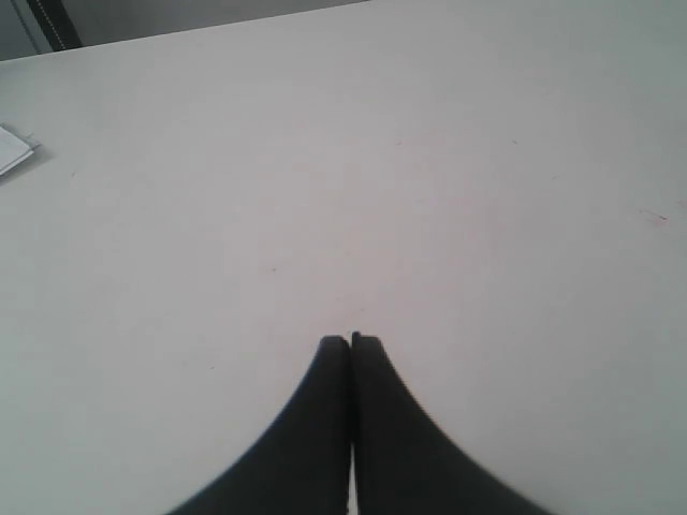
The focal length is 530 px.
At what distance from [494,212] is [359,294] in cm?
12.0

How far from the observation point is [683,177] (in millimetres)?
383

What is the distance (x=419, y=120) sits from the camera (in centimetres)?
48.4

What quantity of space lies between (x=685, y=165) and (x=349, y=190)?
249mm

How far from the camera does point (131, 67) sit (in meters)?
0.627

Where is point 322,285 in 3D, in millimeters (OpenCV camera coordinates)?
(-12, 34, 347)

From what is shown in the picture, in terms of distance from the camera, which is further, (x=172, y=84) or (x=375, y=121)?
(x=172, y=84)

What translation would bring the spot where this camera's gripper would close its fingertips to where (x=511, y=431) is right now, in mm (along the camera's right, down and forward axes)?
(79, 63, 134)

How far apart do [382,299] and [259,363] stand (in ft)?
0.278

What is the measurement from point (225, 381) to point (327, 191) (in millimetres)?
179

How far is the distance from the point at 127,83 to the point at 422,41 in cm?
33.6

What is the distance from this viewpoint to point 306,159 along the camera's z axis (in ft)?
1.507

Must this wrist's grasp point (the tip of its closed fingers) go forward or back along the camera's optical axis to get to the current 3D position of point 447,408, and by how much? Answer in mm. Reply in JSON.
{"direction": "forward", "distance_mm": 149}

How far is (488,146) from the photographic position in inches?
17.44

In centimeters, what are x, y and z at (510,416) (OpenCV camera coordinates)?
(8.2, 8.9, 26.0)

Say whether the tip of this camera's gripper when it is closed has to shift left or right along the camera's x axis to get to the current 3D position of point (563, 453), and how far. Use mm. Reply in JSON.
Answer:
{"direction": "right", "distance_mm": 99}

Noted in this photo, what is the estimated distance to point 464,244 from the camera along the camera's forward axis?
1.183 feet

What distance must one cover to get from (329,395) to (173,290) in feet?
0.956

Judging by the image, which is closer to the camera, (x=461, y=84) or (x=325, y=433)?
(x=325, y=433)

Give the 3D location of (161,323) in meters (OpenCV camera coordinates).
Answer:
(-0.114, 0.057, 0.336)

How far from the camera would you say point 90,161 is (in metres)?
0.491

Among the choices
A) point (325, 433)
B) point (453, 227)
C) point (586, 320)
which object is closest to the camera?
point (325, 433)

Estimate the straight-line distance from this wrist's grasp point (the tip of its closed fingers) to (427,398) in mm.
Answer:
169

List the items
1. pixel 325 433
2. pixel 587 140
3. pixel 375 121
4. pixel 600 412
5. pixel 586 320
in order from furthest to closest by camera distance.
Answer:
pixel 375 121, pixel 587 140, pixel 586 320, pixel 600 412, pixel 325 433

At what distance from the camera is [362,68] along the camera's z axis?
0.570 meters

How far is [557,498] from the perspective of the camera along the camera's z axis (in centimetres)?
23.0

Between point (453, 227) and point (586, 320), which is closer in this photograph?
point (586, 320)
